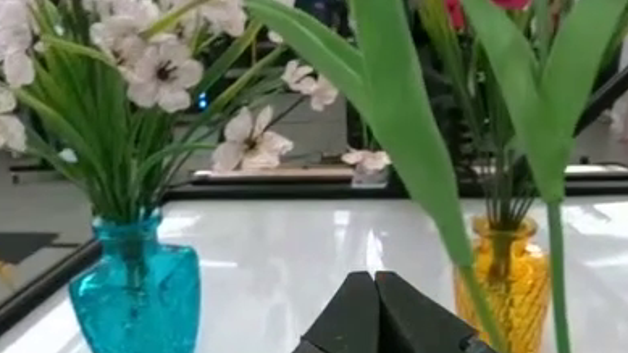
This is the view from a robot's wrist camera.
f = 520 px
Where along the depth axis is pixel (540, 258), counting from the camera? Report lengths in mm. It's roughly 376 millimeters from the lens.
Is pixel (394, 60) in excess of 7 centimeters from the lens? Yes.
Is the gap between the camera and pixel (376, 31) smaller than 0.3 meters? Yes.
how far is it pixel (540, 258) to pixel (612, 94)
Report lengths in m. Estimated: 0.408 meters.
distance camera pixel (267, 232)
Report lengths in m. Maybe 0.660 meters.
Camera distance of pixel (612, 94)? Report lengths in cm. Somewhere near 67.5 centimeters.
